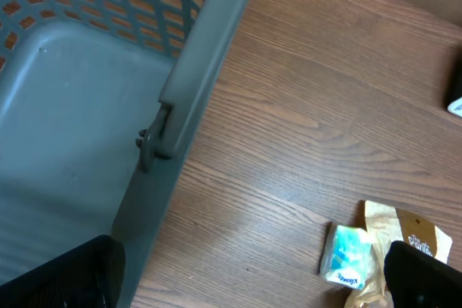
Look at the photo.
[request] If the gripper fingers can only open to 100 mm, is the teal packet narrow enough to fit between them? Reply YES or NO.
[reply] YES
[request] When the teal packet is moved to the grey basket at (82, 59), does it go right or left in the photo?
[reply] left
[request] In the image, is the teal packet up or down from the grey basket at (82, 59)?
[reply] down
